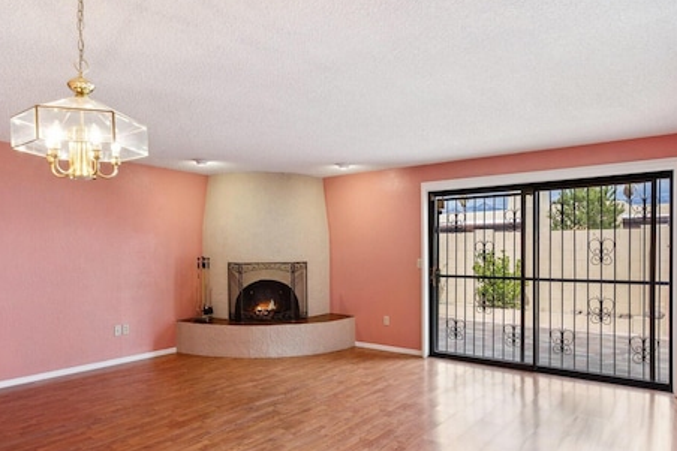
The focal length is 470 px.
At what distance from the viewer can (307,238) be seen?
22.0 ft

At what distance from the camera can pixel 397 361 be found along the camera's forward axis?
18.5ft

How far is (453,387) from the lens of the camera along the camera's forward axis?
181 inches

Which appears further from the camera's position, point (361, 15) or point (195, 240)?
point (195, 240)

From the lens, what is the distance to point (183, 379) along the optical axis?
4808mm

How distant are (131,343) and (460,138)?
452 cm

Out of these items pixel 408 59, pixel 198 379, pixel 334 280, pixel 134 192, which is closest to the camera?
pixel 408 59

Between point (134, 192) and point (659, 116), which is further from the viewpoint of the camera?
point (134, 192)

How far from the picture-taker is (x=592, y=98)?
3.46 meters

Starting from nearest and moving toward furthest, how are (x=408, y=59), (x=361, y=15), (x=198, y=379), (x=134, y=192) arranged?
(x=361, y=15)
(x=408, y=59)
(x=198, y=379)
(x=134, y=192)

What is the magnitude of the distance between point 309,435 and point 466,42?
2760mm

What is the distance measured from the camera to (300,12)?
218cm

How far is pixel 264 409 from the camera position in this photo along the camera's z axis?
12.8 feet

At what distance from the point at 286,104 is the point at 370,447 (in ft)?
8.26

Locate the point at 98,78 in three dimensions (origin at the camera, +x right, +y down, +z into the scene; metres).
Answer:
(-1.51, -0.91, 2.93)

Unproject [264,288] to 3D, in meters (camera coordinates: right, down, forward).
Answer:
(-1.06, 0.90, 6.56)

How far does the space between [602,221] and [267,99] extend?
3.69m

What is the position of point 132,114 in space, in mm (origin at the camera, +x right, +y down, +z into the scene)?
(-1632, -871, 3699)

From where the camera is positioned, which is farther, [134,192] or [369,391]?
[134,192]

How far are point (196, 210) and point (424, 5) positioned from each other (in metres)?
5.10

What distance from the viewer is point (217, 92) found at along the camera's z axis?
10.6 feet

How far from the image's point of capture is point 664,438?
3361 mm

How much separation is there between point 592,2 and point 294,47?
4.59 ft
